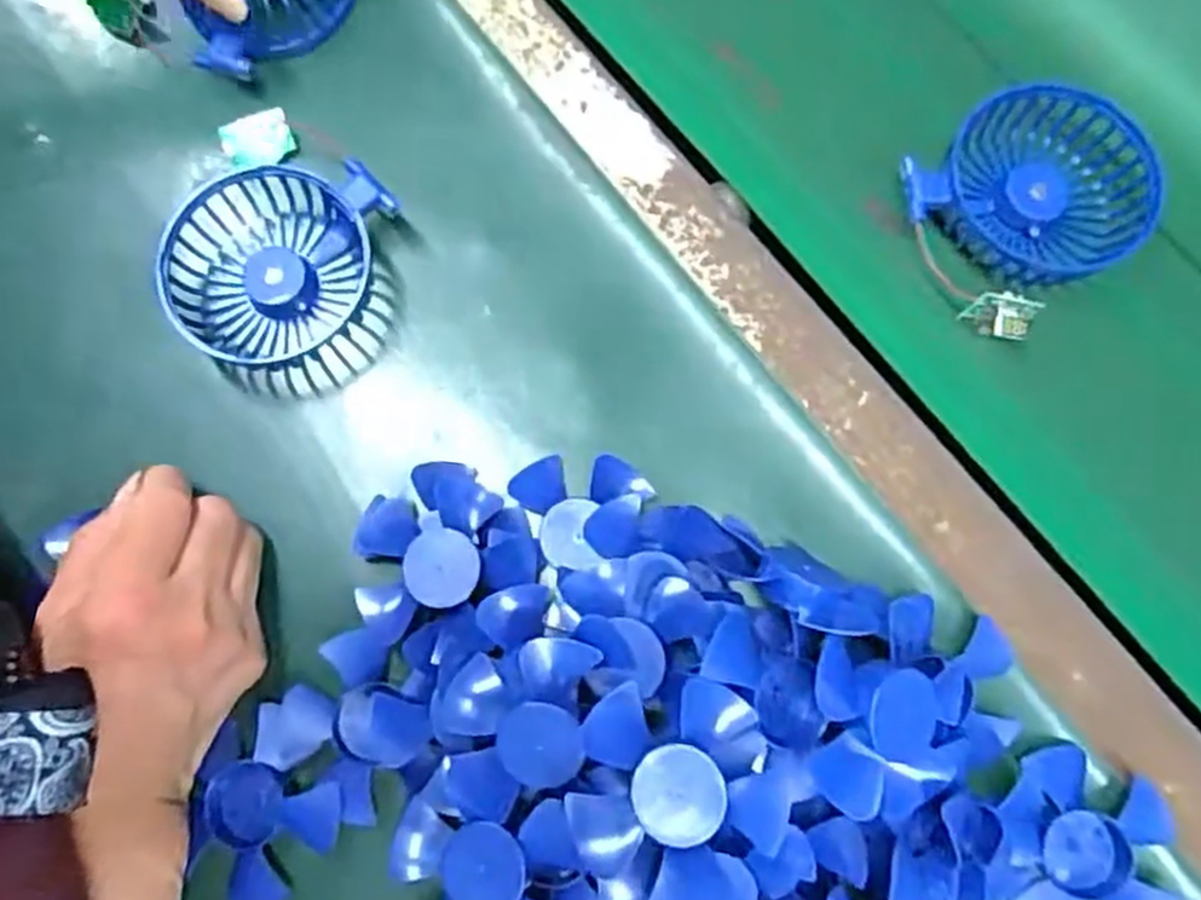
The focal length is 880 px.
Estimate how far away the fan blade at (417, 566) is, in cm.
36.1
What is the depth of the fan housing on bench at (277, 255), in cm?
39.5
